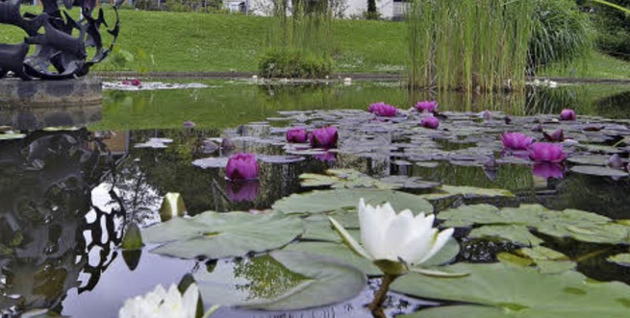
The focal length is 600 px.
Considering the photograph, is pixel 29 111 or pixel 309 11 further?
pixel 309 11

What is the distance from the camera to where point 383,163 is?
1823 millimetres

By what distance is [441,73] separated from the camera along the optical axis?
562 cm

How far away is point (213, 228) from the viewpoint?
3.41 ft

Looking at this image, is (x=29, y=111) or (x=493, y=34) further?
(x=493, y=34)

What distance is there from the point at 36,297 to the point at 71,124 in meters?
2.13

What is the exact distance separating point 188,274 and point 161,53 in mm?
9674

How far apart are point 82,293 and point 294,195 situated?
568mm

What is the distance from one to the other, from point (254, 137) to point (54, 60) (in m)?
2.32

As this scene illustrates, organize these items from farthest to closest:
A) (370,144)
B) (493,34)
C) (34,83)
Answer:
(493,34) > (34,83) > (370,144)

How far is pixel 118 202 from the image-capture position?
1304mm

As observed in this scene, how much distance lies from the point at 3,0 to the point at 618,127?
3444 mm

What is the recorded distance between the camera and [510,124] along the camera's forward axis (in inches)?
109

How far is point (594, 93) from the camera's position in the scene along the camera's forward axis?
606cm

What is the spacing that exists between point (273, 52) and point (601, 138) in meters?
5.90

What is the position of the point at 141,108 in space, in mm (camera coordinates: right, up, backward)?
(-1023, 315, -3641)

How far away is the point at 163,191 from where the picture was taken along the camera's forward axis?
1424mm

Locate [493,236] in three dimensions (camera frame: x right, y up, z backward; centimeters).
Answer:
(30, -13, -103)

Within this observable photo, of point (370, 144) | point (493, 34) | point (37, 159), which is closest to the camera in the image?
point (37, 159)

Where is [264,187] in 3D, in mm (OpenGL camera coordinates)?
(-119, -64, -1470)

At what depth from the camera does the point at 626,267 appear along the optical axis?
88 centimetres

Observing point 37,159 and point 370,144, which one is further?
point 370,144

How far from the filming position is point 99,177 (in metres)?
1.56
